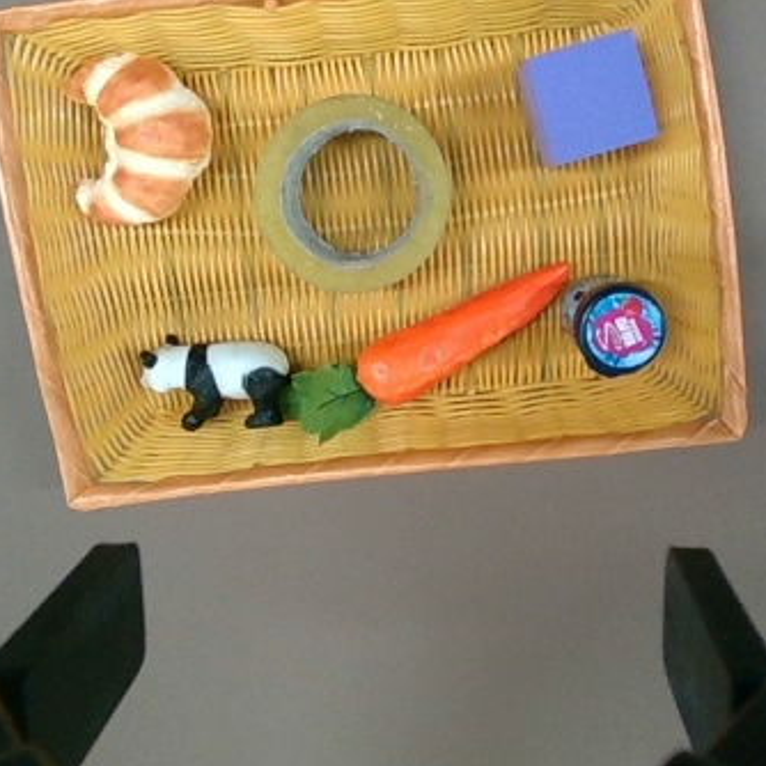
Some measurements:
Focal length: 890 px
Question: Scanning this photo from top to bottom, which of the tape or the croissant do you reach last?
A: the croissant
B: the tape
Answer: B

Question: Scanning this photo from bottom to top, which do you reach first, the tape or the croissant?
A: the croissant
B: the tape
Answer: B

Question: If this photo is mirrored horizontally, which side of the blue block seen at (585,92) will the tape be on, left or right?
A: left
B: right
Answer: B

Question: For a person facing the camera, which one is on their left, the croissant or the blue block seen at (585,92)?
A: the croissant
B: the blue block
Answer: B

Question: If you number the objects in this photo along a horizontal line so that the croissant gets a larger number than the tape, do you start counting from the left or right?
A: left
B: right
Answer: B

